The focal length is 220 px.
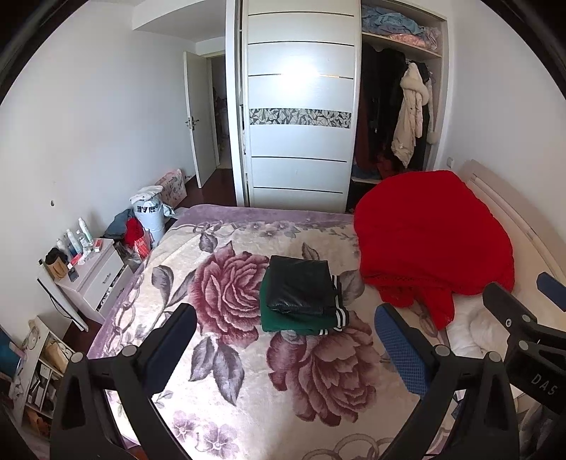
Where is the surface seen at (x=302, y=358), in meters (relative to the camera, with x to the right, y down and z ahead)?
(0.054, 0.359, 0.598)

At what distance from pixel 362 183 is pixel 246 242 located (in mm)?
1184

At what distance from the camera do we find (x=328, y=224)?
1171 mm

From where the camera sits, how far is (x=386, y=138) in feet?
4.882

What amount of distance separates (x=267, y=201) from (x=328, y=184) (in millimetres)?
523

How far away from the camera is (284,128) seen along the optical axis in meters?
1.379

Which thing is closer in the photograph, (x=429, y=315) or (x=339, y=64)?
(x=429, y=315)

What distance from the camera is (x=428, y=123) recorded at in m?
1.245

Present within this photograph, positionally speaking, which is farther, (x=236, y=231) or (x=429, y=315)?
(x=236, y=231)

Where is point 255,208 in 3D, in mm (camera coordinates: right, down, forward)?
(-183, -205, 1274)

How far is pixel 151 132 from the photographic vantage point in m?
1.577

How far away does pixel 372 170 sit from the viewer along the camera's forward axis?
5.550 feet

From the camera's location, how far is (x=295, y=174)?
1.604 meters

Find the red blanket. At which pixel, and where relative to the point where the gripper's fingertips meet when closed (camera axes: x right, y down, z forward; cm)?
(428, 237), offset (56.7, -5.6, 58.3)

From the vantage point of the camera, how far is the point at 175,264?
0.889 m

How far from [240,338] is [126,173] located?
168.8 centimetres

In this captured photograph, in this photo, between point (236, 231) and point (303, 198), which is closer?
point (236, 231)

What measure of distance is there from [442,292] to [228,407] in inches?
32.19
